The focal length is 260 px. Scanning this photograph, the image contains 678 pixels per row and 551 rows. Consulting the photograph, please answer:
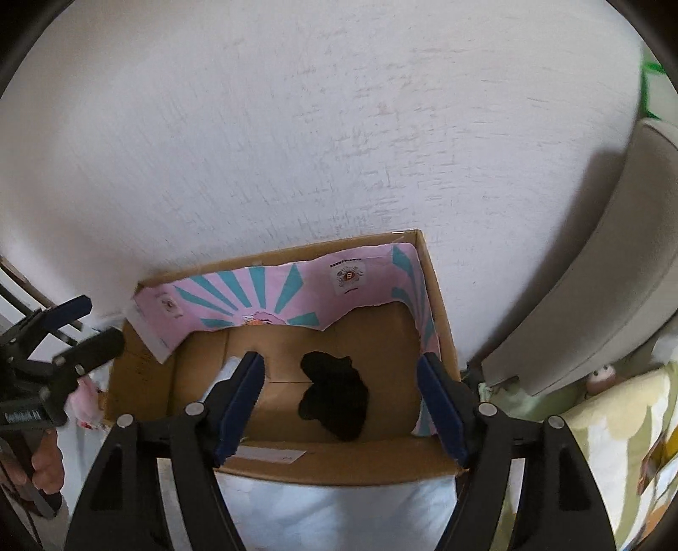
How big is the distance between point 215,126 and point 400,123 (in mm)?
143

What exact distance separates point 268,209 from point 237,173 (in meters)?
0.046

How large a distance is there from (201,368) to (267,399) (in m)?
0.102

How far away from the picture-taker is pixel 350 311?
26.8 cm

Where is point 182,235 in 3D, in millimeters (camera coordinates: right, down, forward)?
(-165, -55, 232)

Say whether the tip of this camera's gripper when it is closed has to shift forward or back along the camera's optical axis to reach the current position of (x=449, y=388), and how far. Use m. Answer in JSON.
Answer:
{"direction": "back", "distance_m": 0.045}

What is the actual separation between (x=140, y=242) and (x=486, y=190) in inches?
14.80

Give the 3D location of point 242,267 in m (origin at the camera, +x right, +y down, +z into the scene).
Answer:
(-0.095, -0.020, 0.241)

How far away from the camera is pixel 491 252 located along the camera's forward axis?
0.957 feet

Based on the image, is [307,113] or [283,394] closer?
[307,113]

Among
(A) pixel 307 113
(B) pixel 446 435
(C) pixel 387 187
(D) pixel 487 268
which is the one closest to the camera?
(B) pixel 446 435

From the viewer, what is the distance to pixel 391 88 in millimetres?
145

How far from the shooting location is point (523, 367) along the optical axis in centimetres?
37.8

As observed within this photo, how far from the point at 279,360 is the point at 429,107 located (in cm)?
27.0

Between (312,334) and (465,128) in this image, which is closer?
(465,128)

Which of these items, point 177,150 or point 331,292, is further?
point 331,292

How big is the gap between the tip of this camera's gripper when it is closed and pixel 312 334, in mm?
140

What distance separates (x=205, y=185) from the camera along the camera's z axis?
0.195m

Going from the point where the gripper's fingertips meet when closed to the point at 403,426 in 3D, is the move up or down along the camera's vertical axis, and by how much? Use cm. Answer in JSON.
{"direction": "down", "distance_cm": 8.3}

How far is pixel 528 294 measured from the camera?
38.9 cm

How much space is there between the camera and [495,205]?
23.3 cm

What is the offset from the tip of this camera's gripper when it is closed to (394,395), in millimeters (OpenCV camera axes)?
(47, 59, 84)

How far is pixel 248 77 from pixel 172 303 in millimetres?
261

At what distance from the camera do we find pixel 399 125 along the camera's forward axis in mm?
170

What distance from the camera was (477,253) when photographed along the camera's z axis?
11.43 inches

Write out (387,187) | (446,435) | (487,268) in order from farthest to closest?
(487,268) > (387,187) > (446,435)

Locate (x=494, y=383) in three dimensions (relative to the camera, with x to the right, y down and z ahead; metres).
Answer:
(0.360, 0.222, 0.499)
